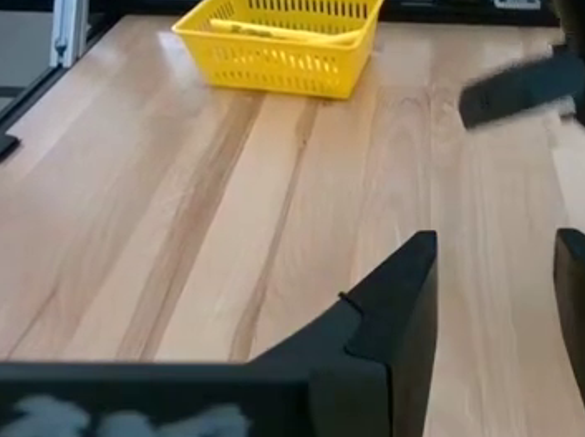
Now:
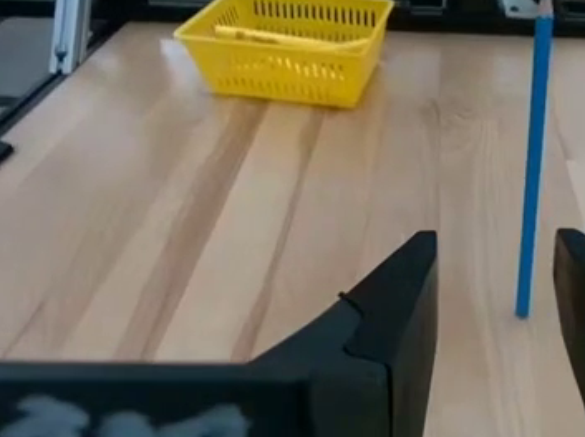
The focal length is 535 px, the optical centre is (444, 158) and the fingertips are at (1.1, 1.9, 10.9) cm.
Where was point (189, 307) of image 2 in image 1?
[191, 298]
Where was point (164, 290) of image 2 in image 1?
[167, 281]
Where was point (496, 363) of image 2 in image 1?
[487, 349]
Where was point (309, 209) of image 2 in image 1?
[305, 198]
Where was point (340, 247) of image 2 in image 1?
[335, 234]
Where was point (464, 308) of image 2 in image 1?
[456, 295]
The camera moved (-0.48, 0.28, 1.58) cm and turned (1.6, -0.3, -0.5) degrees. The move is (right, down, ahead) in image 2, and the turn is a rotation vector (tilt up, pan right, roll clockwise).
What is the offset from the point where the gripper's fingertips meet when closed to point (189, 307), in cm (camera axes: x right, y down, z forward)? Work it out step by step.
In image 1: (191, 298)
Lens distortion: small
Without the rotation = (191, 298) rotated by (-1.6, 0.3, 0.5) degrees = (191, 311)
Parallax in y = 311 - 307 = 4 px, too small to triangulate
Depth by eye: about 28.2 cm
Right of the camera: about -13.6 cm
Down from the camera: about 7.9 cm
From the fingertips = (right, down, depth) - fingertips = (-13.6, 7.9, 28.2) - (1.1, 1.9, 10.9) = (-14.7, 6.0, 17.3) cm
Between the fingers? no
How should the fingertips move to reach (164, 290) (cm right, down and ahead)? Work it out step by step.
In image 1: (167, 281)
Lens distortion: small
Without the rotation = (167, 281) rotated by (-1.6, 0.3, 0.5) degrees = (168, 294)
Parallax in x = 168 - 164 = 4 px, too small to triangulate
Depth by eye: about 29.0 cm
Right of the camera: about -15.3 cm
Down from the camera: about 7.3 cm
From the fingertips = (right, down, depth) - fingertips = (-15.3, 7.3, 29.0) - (1.1, 1.9, 10.9) = (-16.4, 5.4, 18.1) cm
Between the fingers? no
